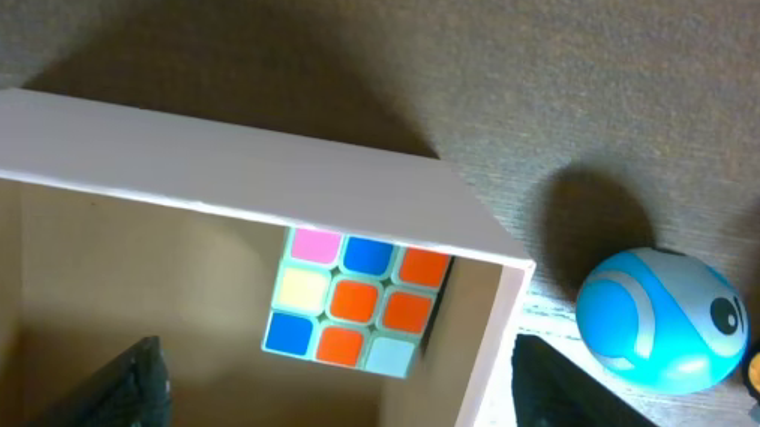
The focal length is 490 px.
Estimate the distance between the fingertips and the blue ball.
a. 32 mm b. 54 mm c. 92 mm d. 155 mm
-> d
